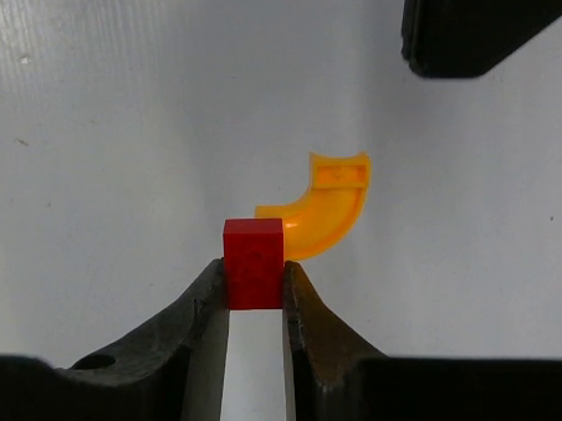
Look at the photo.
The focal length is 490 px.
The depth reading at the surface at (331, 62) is 27.0 cm.
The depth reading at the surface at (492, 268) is 32.2 cm.
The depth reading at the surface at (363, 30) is 27.1 cm.
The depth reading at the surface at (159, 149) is 25.8 cm.
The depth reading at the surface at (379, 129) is 28.5 cm.
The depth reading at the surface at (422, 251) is 30.7 cm.
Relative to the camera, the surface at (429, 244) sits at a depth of 30.7 cm.
